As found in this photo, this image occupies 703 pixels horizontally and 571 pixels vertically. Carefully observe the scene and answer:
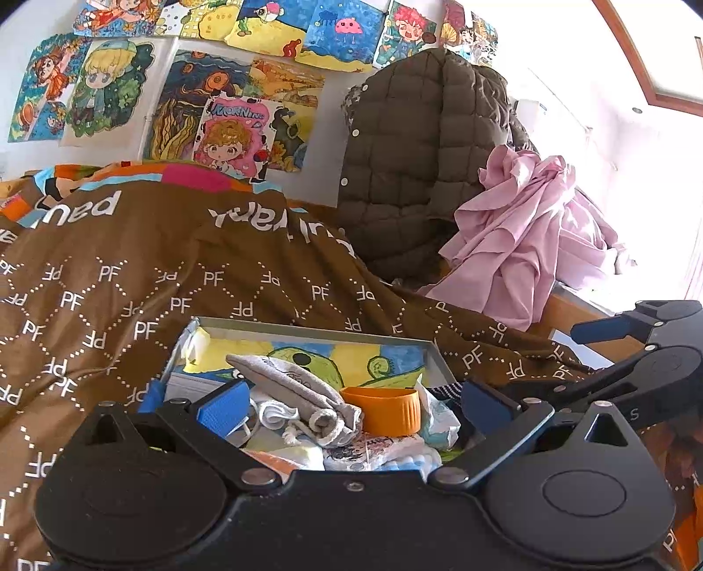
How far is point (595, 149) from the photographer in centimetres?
176.9

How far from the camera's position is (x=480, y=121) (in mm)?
623

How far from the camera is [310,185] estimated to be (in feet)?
3.453

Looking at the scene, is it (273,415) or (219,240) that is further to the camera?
(219,240)

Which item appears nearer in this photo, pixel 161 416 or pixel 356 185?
pixel 161 416

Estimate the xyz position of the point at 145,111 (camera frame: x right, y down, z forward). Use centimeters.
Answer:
(-62.9, -57.2, 70.8)

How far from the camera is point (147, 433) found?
7.6cm

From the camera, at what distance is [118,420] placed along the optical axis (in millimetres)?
70

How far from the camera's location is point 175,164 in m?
0.587

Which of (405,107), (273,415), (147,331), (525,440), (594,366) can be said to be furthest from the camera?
(405,107)

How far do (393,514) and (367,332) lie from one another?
0.485m

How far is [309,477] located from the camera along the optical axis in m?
0.060

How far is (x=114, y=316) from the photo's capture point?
1.166 ft

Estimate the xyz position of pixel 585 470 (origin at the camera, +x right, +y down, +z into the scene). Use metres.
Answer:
(0.050, 0.037, 0.052)

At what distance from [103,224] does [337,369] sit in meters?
0.450

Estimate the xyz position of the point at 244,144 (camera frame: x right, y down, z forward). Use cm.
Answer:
(-34.7, -49.2, 89.4)

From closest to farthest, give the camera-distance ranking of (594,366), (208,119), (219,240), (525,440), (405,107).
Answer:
(525,440) < (594,366) < (219,240) < (405,107) < (208,119)

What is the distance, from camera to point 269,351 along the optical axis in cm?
43.5

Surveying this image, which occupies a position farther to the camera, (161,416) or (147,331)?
(147,331)

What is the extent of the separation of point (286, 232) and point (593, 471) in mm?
580

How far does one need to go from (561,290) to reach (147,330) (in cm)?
66.1

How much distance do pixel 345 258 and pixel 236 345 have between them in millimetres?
248

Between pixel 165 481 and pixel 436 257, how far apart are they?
2.335ft
